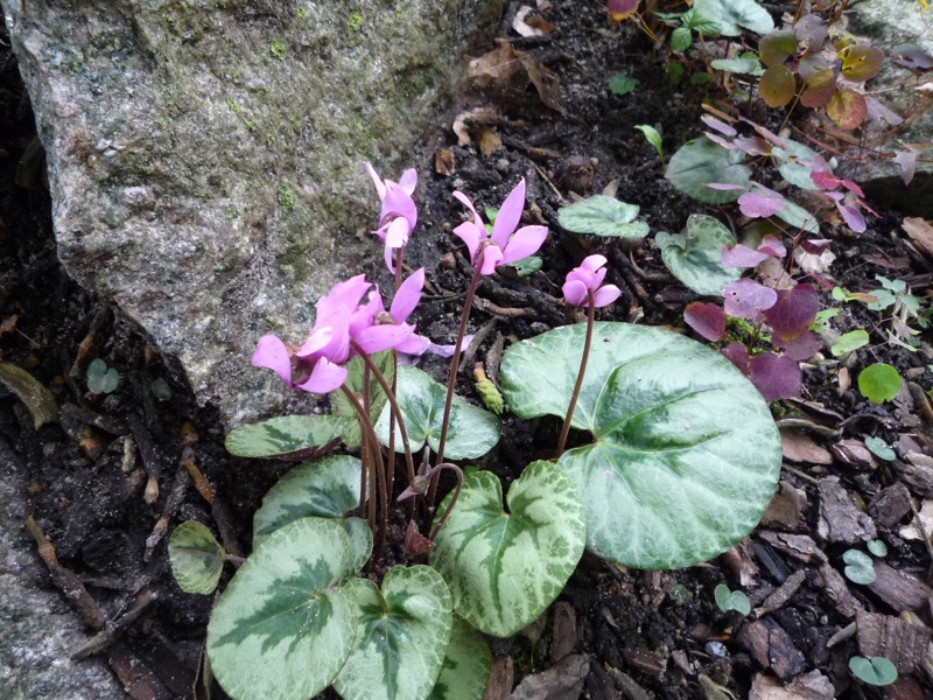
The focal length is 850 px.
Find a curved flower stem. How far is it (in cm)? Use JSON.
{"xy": [456, 368], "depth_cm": 25.7}
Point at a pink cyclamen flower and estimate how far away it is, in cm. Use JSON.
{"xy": [395, 211], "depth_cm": 23.4}
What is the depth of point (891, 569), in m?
0.322
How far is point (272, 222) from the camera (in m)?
0.294
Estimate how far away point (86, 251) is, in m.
0.249
